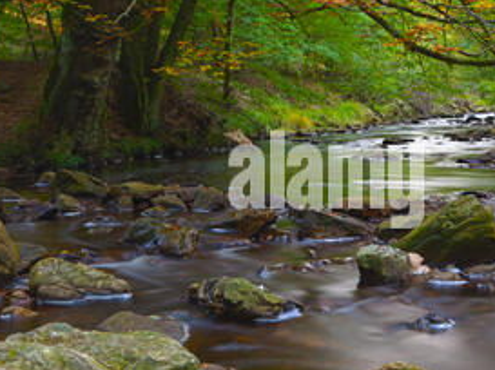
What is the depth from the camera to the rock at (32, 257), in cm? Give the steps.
Edges: (18, 253), (48, 253)
True size across the line of sight ≈ 25.7 cm
Size in pixels = 48 - 18 = 30 px
Focal length ≈ 580 px
Depth = focal length · true size / size in pixels = 580 · 25.7 / 30 = 496.9 cm
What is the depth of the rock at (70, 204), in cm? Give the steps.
Edges: (55, 199), (85, 209)
True size across the line of sight ≈ 40.3 cm
Size in pixels = √((85 - 55)² + (209 - 199)²) = 32 px
Depth = focal length · true size / size in pixels = 580 · 40.3 / 32 = 730.4 cm
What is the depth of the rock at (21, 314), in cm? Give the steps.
Edges: (0, 314), (38, 313)
True size across the line of sight ≈ 24.8 cm
Size in pixels = √((38 - 0)² + (314 - 313)²) = 38 px
Depth = focal length · true size / size in pixels = 580 · 24.8 / 38 = 378.5 cm
